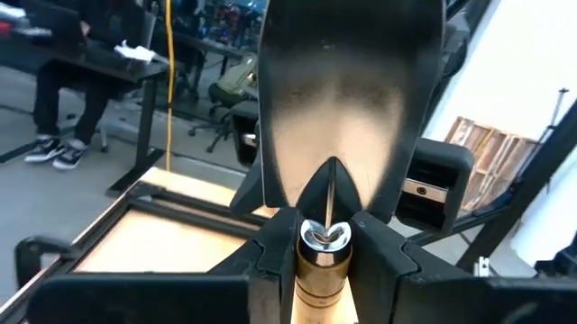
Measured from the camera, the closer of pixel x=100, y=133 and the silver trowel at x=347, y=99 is the silver trowel at x=347, y=99.
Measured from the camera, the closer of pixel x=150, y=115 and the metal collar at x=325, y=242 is the metal collar at x=325, y=242.
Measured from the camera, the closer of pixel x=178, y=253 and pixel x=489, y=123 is pixel x=178, y=253.
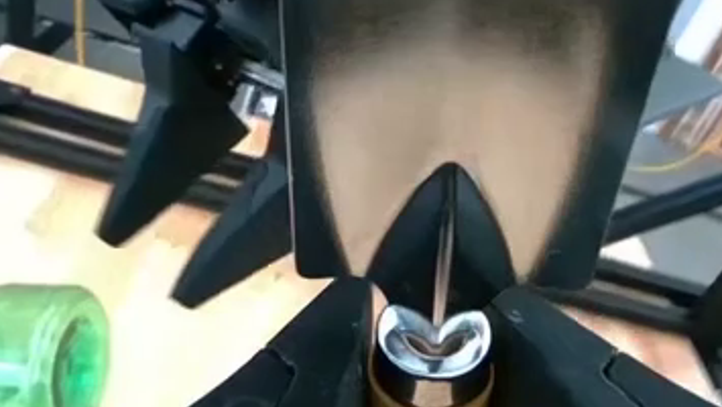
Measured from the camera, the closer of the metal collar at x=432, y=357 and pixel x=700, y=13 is the metal collar at x=432, y=357.
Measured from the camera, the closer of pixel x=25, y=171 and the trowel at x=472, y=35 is the trowel at x=472, y=35.
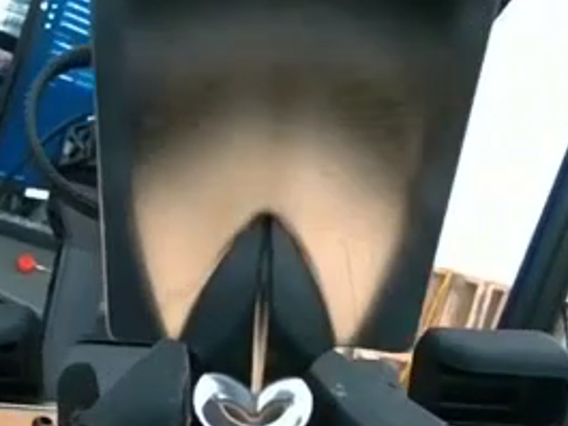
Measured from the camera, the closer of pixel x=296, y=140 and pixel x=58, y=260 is pixel x=296, y=140.
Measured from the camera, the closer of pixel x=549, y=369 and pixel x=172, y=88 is pixel x=172, y=88.
